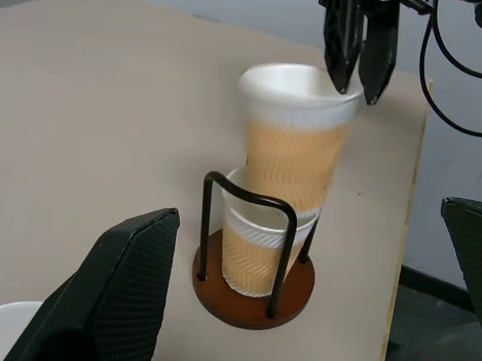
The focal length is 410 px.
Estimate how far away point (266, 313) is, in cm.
29.4
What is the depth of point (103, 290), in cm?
6.4
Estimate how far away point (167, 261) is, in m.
0.096
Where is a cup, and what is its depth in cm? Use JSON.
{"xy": [299, 119], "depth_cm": 22.4}
